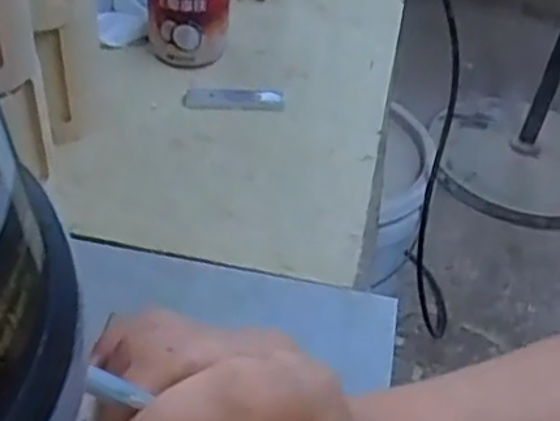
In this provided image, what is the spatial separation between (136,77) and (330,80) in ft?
0.534

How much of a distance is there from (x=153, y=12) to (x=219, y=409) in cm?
48.8

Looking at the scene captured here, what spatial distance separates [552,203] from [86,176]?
1.250m

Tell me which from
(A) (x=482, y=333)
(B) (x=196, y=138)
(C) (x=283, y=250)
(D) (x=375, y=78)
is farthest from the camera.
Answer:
(A) (x=482, y=333)

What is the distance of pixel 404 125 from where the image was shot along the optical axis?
1.172m

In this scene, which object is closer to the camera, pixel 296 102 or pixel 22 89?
pixel 22 89

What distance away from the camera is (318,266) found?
1.673 ft

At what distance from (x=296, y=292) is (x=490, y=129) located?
130.1 cm

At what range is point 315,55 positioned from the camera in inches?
26.58

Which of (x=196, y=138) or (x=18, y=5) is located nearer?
(x=18, y=5)

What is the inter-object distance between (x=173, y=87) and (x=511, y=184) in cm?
111.6

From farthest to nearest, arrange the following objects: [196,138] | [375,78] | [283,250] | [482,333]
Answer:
[482,333] > [375,78] > [196,138] > [283,250]

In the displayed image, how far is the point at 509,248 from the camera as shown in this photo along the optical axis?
1.501m

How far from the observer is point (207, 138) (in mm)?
587

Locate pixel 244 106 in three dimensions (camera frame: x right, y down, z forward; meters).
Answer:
(-0.029, -0.084, 0.625)

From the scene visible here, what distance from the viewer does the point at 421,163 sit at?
1148 millimetres

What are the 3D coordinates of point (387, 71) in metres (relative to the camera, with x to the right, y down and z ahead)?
(0.095, -0.123, 0.681)

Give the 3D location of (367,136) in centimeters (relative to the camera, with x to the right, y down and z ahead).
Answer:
(7.0, -5.9, 61.5)

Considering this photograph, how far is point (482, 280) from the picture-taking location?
145.1 centimetres

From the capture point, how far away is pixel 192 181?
0.556 metres

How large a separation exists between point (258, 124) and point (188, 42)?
97mm

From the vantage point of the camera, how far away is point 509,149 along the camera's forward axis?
5.435ft

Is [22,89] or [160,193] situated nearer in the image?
[22,89]
